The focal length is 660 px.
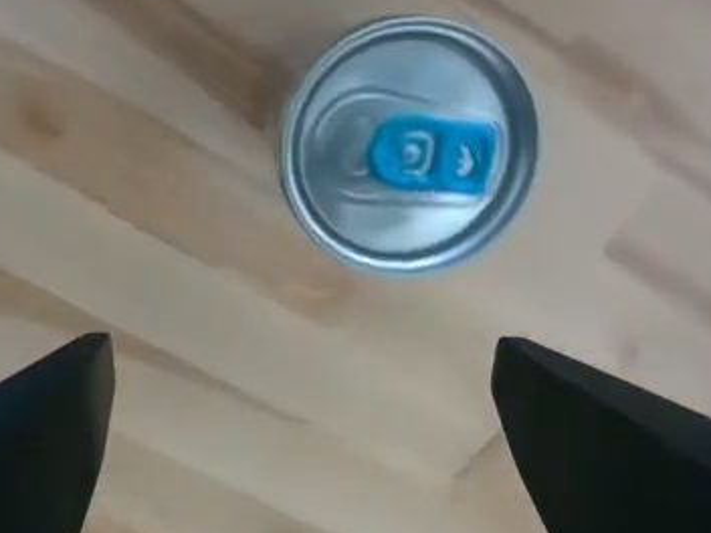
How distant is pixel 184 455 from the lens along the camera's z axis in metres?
0.304

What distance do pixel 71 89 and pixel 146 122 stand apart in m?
0.032

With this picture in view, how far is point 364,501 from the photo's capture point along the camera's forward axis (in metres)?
0.324

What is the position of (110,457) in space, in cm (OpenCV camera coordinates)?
(-11.6, 9.1, 29.8)

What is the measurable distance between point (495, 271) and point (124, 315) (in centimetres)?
16.3

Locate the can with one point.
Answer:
(411, 142)

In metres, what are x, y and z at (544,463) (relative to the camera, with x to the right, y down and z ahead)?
(0.026, 0.028, 0.100)

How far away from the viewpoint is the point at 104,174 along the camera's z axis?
255 mm

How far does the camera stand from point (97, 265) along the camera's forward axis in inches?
10.53

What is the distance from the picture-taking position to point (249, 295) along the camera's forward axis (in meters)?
0.282

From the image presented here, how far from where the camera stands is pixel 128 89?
0.807ft

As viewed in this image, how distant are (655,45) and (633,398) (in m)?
0.227

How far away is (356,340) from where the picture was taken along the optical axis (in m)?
0.297

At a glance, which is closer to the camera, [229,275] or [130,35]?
[130,35]

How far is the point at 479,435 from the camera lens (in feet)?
1.054

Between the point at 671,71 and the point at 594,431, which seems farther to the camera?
the point at 671,71

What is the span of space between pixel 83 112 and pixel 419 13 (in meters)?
0.136

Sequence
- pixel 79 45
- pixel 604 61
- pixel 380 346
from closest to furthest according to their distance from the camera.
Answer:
pixel 79 45 → pixel 604 61 → pixel 380 346
